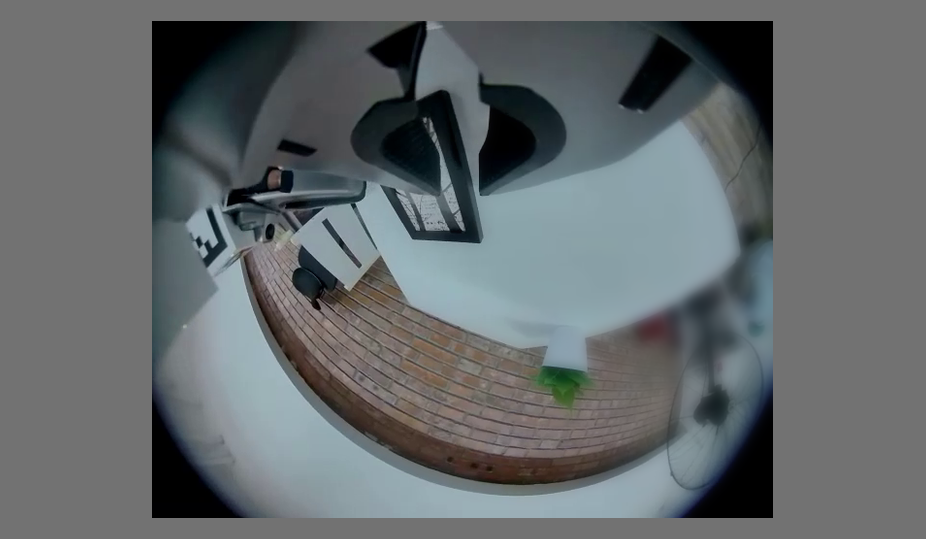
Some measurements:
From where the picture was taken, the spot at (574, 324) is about 0.271 m away.
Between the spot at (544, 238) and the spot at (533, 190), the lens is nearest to the spot at (533, 190).
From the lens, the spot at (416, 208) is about 0.169 m away.
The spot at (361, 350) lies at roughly 0.595 m from the camera.
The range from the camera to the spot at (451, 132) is 0.109 m.
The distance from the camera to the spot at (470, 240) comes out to 0.180 m.
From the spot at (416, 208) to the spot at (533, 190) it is 0.132 m.
